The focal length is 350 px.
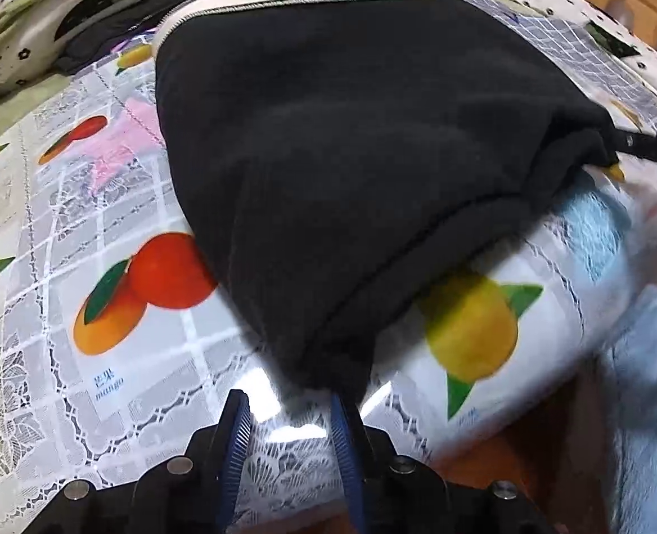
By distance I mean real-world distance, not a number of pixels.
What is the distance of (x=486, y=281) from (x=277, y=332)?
11.2 cm

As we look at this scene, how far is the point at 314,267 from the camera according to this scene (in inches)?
4.57

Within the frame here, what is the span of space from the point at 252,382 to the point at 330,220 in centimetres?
7.4

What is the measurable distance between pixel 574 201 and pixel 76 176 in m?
0.378

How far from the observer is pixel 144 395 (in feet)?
0.420

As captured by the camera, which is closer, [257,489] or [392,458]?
[392,458]

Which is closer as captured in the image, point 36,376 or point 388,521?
point 388,521

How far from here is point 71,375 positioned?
12.9cm

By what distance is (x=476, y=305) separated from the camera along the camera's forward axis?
15.8 cm

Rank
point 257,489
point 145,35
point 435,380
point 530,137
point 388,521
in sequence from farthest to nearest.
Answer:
1. point 145,35
2. point 530,137
3. point 435,380
4. point 257,489
5. point 388,521

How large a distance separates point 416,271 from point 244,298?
65 mm

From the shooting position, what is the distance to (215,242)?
0.472ft

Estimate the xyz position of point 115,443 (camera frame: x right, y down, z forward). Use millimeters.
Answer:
(-91, 74, 114)

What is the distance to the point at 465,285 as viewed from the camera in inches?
6.47

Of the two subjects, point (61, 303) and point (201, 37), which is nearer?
point (61, 303)

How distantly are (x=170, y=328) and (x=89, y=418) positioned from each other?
0.060 metres

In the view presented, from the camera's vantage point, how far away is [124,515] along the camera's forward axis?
0.167ft

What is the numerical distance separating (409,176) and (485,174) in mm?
42

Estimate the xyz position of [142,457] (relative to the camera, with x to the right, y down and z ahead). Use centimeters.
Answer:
(-7.7, 7.8, 11.3)

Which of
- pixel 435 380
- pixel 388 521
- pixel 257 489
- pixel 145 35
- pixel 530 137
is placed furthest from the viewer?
pixel 145 35

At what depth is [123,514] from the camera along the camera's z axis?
0.168ft

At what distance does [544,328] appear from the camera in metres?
0.156

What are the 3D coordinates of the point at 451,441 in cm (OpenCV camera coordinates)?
(5.9, 7.7, 13.8)
